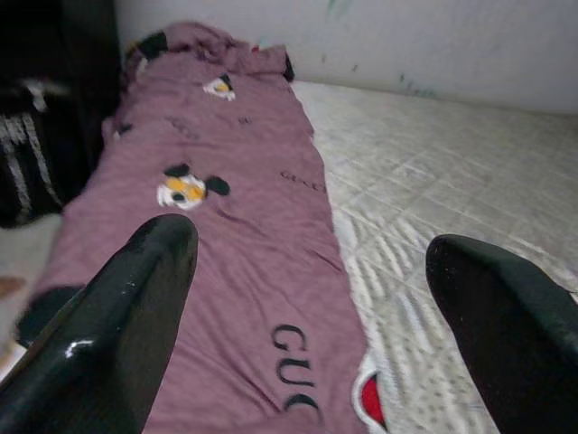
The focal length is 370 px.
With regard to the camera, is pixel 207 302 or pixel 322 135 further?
pixel 322 135

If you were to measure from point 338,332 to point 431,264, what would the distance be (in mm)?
377

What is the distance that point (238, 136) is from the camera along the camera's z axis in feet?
2.680

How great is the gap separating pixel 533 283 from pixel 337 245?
0.523 metres

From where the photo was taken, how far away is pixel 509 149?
3.638 ft

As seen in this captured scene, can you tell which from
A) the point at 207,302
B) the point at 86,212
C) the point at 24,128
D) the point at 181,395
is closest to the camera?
the point at 181,395

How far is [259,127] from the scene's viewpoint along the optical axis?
34.14 inches

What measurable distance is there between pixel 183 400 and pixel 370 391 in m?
0.197

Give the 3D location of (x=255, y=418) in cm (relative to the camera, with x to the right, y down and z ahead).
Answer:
(-3.3, 19.2, 34.6)

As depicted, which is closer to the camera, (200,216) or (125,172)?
(200,216)

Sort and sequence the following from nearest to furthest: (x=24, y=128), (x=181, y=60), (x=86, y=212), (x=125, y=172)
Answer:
(x=86, y=212)
(x=125, y=172)
(x=24, y=128)
(x=181, y=60)

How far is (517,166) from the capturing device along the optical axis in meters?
1.013

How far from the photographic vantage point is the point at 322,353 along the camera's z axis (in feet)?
1.409

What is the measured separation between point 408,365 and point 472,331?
0.432m

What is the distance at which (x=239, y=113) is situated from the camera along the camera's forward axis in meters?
0.898

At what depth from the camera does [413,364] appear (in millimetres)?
467

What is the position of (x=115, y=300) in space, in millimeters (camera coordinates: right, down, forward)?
(-30, 14, 62)

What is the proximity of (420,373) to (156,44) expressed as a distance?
3.635 feet

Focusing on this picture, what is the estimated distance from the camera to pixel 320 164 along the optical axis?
80.7 centimetres

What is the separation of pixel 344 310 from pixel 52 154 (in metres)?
0.921

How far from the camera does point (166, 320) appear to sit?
8.0 cm

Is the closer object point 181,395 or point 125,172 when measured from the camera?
point 181,395

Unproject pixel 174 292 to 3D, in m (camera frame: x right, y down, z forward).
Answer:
(-0.027, 0.018, 0.085)
